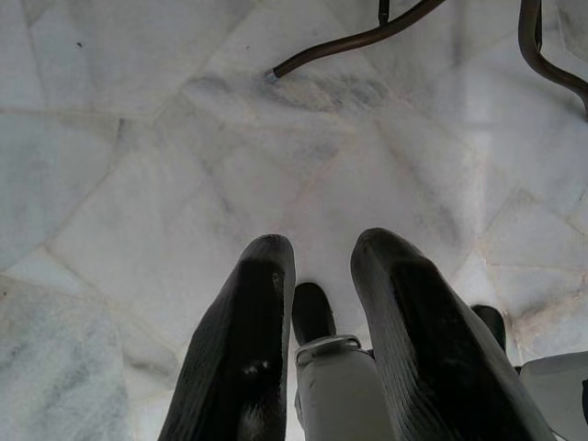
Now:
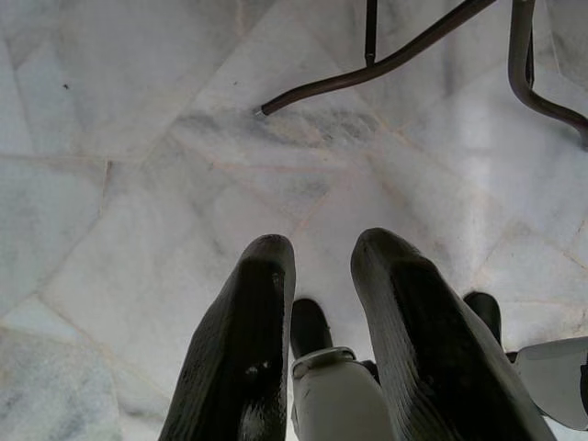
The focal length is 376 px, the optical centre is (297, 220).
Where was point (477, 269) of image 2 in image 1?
[480, 233]
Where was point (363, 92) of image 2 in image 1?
[373, 60]
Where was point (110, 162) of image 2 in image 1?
[122, 119]
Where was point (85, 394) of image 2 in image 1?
[90, 346]
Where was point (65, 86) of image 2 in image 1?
[79, 44]
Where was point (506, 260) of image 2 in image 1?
[509, 225]
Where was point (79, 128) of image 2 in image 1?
[91, 85]
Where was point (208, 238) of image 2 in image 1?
[216, 196]
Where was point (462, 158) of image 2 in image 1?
[468, 126]
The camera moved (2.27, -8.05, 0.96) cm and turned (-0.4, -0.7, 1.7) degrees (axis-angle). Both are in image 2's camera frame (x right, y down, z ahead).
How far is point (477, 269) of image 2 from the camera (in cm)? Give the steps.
Match in image 1: (480, 233)
Lens distortion: small
With the camera's turn undone = (480, 233) rotated by (0.4, 0.7, -1.7) degrees = (486, 225)
Parallax in y = 225 − 269 = -44 px
Pixels from centre = 225 − 220 = 5 px
Depth = (focal length × move down − pixels from centre × move ahead) ÷ parallax = (376 × (-8.05) − 5 × 0.96) ÷ (-44) = (-3026.8 − 4.8) ÷ (-44) = -3031.6 ÷ (-44) = 68.9 cm
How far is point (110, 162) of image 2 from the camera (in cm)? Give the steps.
Match in image 1: (122, 119)
Lens distortion: small
With the camera's turn undone = (122, 119) rotated by (0.4, 0.7, -1.7) degrees = (124, 122)
Parallax in y = 122 − 162 = -40 px
Pixels from centre = 122 − 220 = -98 px
Depth = (focal length × move down − pixels from centre × move ahead) ÷ parallax = (376 × (-8.05) − (-98) × 0.96) ÷ (-40) = (-3026.8 − (-94.08)) ÷ (-40) = -2932.72 ÷ (-40) = 73.3 cm
